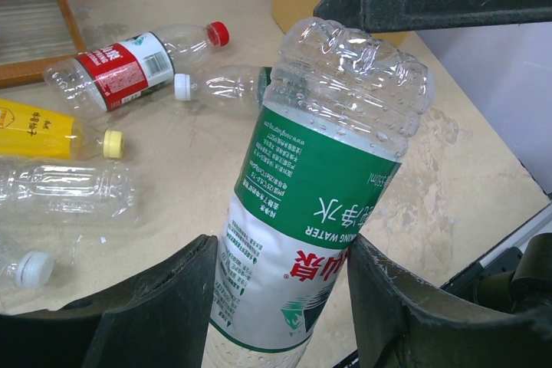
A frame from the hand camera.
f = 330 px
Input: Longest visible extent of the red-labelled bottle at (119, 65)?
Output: About 22.3 cm
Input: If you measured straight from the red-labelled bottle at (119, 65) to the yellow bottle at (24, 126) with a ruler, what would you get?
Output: About 11.3 cm
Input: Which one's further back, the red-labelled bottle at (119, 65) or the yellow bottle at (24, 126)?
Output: The red-labelled bottle
